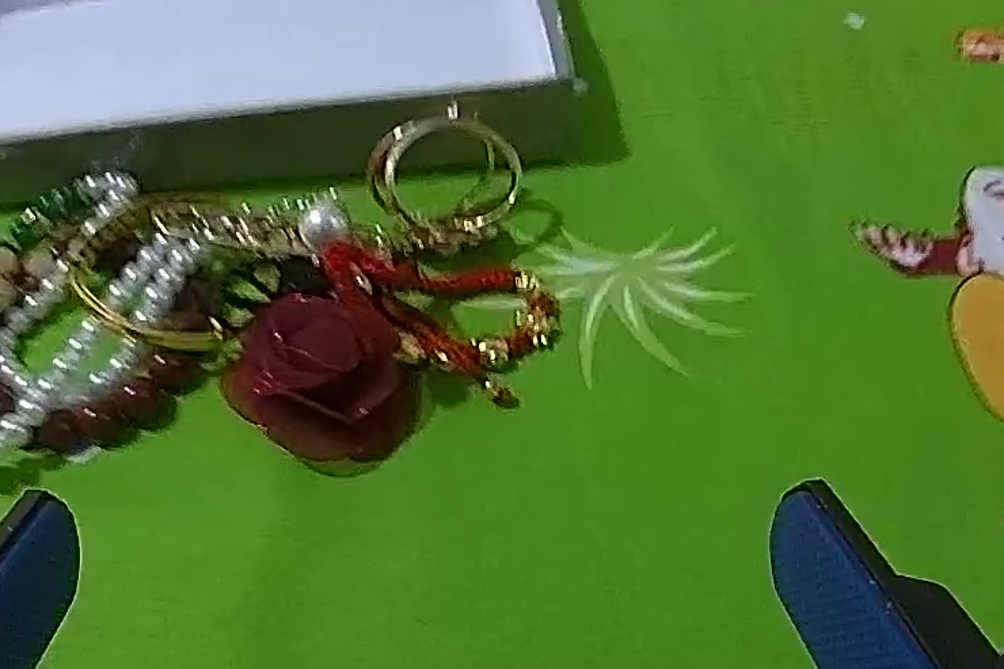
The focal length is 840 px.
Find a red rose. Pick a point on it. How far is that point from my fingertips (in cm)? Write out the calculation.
Where the fingertips would meet: at (433, 497), depth ~ 12.9 cm
Red rose: at (327, 381), depth ~ 19.0 cm
Forward = object depth - fingertip depth = 19.0 - 12.9 = 6.1 cm
Right of the fingertips ~ -2.4 cm
Down from the fingertips ~ -1.0 cm
Straight-line distance = sqrt(forward**2 + right**2 + down**2) = sqrt(6.1**2 + (-2.4)**2 + (-1.0)**2) = 6.6 cm
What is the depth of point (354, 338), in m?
0.197
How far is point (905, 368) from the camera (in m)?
0.199
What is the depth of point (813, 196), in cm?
25.0
